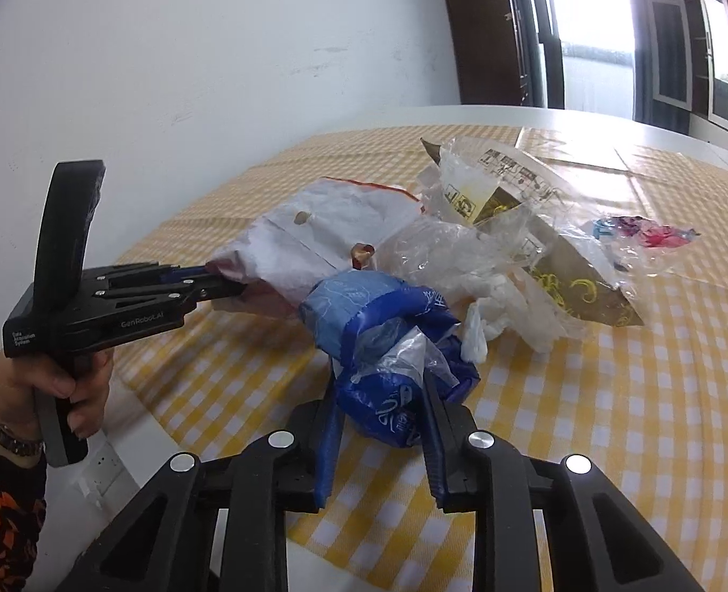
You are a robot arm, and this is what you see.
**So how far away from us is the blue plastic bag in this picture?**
It's about 11.4 cm away.

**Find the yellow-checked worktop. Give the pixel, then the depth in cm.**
x=623, y=389, 13.5 cm

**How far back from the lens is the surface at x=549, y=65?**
It's about 219.7 cm away.

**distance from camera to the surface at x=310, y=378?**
19.7 cm or so.

